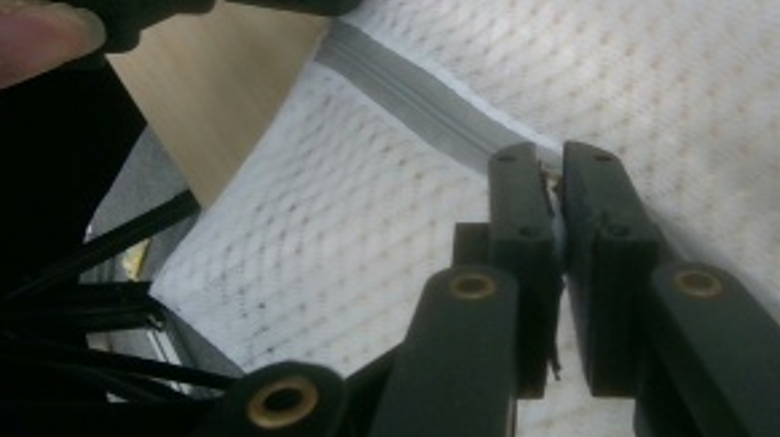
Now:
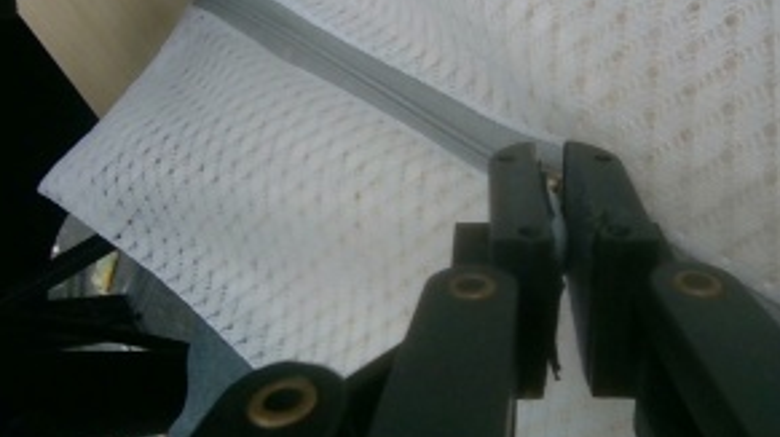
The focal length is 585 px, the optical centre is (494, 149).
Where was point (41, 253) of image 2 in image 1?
[76, 238]
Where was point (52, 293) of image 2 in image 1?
[83, 277]
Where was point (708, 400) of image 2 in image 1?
on the gripper
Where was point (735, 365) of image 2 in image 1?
on the gripper
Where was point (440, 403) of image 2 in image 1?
on the gripper
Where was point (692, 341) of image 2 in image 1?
on the gripper
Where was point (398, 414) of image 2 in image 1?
on the gripper
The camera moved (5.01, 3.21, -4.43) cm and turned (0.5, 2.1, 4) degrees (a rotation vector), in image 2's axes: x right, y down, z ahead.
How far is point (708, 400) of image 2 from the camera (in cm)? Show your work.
Same point in image 1: it moves with the camera, so can't triangulate
Depth by eye: about 5.3 cm
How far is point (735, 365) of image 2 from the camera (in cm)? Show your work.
Same point in image 1: it moves with the camera, so can't triangulate
Depth by eye: about 5.5 cm
